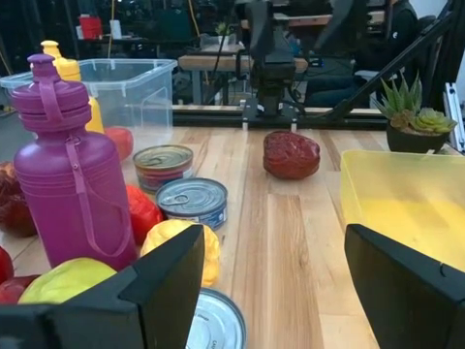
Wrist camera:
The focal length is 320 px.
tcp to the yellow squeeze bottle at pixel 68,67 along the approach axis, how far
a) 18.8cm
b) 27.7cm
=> b
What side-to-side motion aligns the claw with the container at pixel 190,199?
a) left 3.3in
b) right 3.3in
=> a
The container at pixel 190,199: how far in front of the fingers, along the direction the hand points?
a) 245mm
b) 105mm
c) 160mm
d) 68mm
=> a
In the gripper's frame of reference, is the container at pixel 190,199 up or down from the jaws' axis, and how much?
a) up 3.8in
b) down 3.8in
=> b
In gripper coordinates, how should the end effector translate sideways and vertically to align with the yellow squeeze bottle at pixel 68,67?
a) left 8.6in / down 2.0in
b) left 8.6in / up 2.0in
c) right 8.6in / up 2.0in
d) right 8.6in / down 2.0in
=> b
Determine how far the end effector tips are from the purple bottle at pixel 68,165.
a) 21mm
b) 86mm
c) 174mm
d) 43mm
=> c
